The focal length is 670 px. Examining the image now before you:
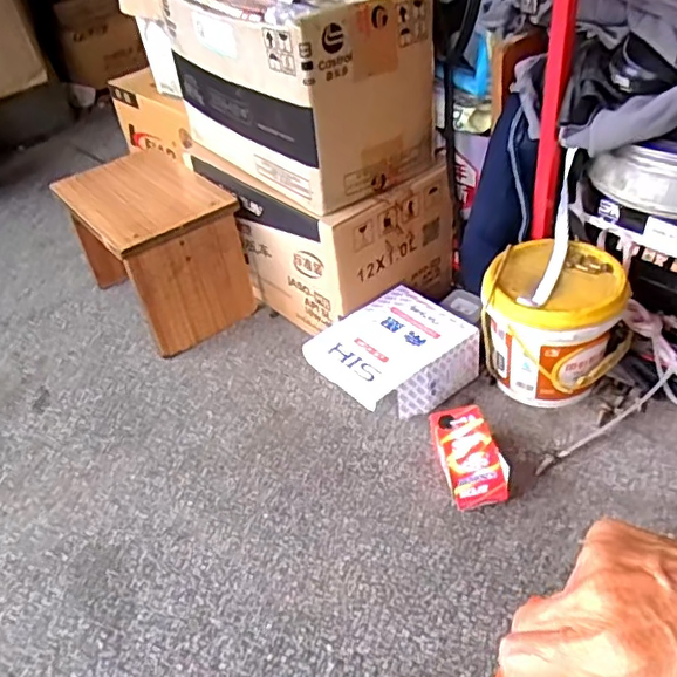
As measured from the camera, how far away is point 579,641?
261 millimetres

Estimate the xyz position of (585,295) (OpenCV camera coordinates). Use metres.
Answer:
(0.300, -0.052, 0.812)

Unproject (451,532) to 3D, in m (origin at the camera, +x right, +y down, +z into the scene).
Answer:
(0.132, 0.227, 0.782)

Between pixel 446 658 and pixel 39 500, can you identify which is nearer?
pixel 446 658

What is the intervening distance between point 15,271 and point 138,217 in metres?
0.471

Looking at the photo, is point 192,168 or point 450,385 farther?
point 192,168

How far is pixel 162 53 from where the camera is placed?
1193mm

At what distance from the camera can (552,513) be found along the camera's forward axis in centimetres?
78.4

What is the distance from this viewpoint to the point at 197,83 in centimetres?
98.4

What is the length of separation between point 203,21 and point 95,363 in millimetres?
542

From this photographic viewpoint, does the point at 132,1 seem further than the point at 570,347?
Yes

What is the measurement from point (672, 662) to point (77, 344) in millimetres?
1040

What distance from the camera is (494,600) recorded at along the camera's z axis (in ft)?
2.341

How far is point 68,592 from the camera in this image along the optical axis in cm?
77.1

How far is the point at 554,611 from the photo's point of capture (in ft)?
0.935

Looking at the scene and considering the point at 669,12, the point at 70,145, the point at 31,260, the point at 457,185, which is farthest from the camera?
the point at 70,145

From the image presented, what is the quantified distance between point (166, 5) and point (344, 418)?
64.8 cm

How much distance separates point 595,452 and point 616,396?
0.104m

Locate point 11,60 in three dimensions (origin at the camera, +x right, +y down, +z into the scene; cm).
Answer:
(-75.5, -64.1, 154.0)

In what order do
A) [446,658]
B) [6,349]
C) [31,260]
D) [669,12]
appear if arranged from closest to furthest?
[446,658] → [669,12] → [6,349] → [31,260]

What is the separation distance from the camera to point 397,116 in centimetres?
88.7

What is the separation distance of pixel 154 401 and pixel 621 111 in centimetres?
73.8

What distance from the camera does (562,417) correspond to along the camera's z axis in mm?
893
